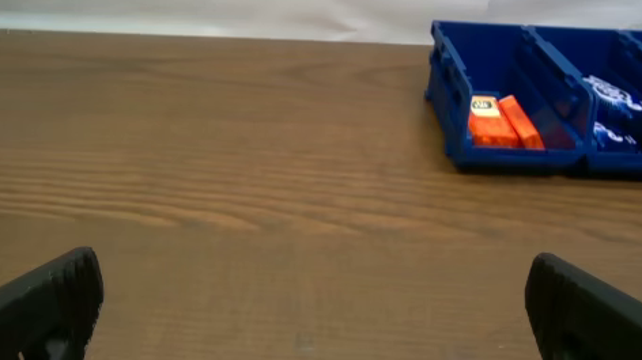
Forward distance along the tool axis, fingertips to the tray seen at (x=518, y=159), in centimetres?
The approach-axis offset between the TCP and the tray seen at (x=518, y=159) is 24.9 cm.
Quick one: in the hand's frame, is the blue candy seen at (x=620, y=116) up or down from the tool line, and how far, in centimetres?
The up/down move of the end effector in its own frame that lines it up with the blue candy seen at (x=620, y=116) is 9.5 cm down.
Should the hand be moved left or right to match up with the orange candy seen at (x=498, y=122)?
To line up with the orange candy seen at (x=498, y=122), the gripper must shift right.
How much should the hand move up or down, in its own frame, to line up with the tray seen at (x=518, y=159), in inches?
The up/down move of the end effector in its own frame that lines it up with the tray seen at (x=518, y=159) is 4.7 in down.
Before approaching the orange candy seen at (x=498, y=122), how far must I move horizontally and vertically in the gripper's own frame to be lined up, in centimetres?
Aligning the claw with the orange candy seen at (x=498, y=122) in the gripper frame takes 15.2 cm to the right and 10.4 cm down.
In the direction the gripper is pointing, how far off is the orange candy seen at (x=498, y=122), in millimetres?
Projected onto the approach axis, the distance from the fingertips to the orange candy seen at (x=498, y=122) comes to 284 mm.
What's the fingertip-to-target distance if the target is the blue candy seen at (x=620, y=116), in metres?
The straight-line distance between the gripper tips and the blue candy seen at (x=620, y=116) is 0.396 m.
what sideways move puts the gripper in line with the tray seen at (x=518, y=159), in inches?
Taken left-right from the claw, the tray seen at (x=518, y=159) is located 6.4 in to the right.
